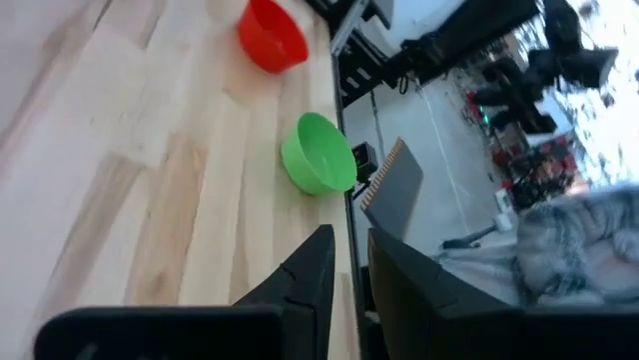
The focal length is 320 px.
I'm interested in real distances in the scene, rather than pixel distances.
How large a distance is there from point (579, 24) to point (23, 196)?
832mm

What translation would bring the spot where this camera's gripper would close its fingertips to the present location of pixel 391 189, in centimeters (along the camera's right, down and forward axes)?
(44.6, 2.0, 201.2)

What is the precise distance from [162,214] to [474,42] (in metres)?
0.85

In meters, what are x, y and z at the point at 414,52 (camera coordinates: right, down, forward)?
(0.247, -0.349, 0.858)

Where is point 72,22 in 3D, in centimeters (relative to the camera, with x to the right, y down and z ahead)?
(-19.0, -12.2, 24.3)

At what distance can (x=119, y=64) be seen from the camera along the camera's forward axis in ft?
0.85

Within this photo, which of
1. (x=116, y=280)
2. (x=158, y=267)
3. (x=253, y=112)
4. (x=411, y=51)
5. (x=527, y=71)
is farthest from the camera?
(x=411, y=51)

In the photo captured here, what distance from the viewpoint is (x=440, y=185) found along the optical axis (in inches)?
105.96

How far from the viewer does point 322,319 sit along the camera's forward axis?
6.9 cm

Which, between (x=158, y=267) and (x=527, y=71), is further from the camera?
(x=527, y=71)

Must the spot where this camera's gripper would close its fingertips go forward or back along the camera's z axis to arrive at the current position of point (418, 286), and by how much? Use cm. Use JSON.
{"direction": "back", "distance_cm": 4.4}

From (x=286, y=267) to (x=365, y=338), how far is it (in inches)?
13.62

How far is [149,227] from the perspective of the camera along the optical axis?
23.9 centimetres

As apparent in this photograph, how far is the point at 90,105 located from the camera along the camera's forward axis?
23.4 centimetres

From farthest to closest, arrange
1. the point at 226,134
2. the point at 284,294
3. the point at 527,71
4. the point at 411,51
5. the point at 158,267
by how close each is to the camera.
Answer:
the point at 411,51 > the point at 527,71 > the point at 226,134 > the point at 158,267 > the point at 284,294

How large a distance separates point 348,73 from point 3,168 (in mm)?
812

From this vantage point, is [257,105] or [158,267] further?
[257,105]

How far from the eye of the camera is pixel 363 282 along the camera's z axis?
404mm

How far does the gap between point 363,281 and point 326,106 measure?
24.9 centimetres

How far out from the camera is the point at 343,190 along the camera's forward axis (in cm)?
42.3

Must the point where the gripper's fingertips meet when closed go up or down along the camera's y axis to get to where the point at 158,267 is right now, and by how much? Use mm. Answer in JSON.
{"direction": "down", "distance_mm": 42}

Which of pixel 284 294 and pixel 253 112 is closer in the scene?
pixel 284 294

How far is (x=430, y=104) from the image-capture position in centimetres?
313.5

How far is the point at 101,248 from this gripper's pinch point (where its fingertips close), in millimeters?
189

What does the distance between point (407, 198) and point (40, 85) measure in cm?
219.2

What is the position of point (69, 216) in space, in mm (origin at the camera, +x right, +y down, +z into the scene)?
(-162, 21, 205)

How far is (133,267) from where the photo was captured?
0.22 meters
